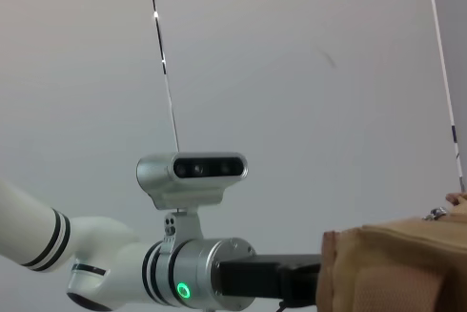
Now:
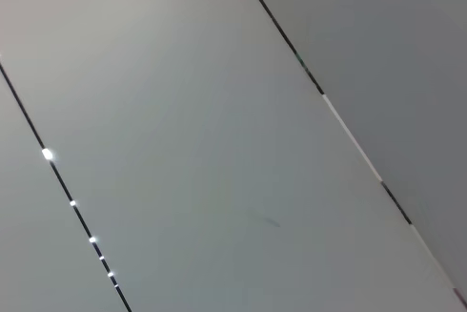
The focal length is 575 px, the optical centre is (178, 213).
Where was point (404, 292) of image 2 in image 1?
[415, 165]
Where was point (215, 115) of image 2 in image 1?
out of view
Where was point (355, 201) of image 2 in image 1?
[410, 68]
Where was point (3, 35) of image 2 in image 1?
out of view
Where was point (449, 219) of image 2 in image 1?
out of view
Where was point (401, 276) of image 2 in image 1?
[419, 150]
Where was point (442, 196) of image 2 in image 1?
out of view
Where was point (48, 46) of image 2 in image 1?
out of view
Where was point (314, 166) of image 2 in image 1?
[386, 20]
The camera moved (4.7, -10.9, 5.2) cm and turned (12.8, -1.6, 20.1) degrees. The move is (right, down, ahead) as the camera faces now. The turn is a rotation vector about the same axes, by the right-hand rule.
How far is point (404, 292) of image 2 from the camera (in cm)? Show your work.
Match in image 1: (415, 165)
Lens distortion: small
Corrected for the turn = (415, 165) rotated by (-12.8, 1.6, -20.1) degrees = (423, 210)
Disparity in y = 210 - 292 = -82 px
Pixels from centre = 210 - 213 = -3 px
Depth = (focal length × move down - pixels from centre × move ahead) / disparity = (575 × (-10.9) - (-3) × 5.2) / (-82) = (-6267.5 - (-15.6)) / (-82) = -6251.9 / (-82) = 76.2 cm
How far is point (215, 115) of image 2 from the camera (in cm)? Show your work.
Match in image 1: out of view, so can't triangulate
Estimated depth ≈ 82.5 cm
